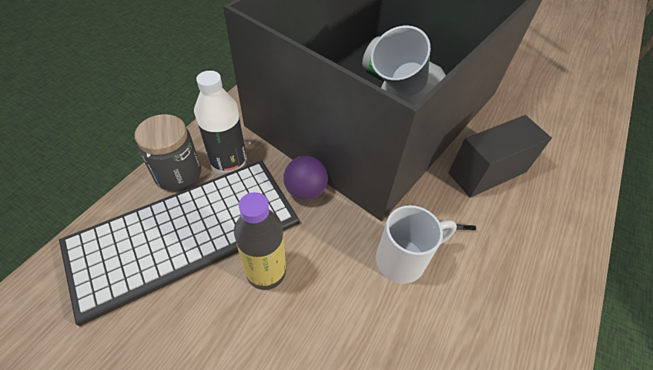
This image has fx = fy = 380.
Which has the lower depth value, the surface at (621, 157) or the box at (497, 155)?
the box at (497, 155)
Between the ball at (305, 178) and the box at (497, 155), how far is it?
0.280 m
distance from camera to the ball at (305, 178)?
0.540 m
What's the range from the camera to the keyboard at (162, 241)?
0.517 m
